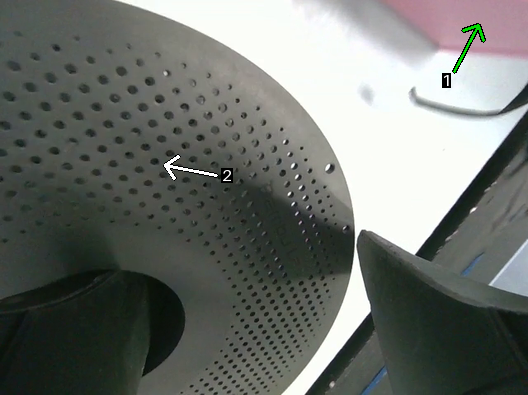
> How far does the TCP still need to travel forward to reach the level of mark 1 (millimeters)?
roughly 69 mm
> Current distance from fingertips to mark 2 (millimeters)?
roughly 68 mm
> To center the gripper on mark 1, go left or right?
right
